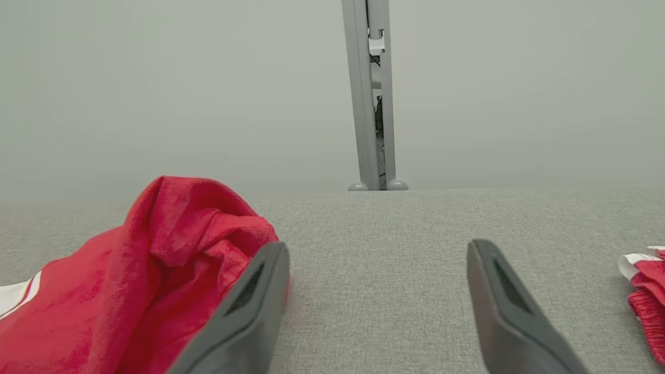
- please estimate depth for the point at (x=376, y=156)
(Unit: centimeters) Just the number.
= 80.8
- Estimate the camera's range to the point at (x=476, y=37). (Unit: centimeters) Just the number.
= 68.3
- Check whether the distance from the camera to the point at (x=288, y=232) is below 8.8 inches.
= no
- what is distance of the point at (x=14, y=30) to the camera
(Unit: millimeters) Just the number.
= 795
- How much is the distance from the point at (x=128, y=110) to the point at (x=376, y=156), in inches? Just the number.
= 17.7
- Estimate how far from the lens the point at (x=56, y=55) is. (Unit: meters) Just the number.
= 0.804
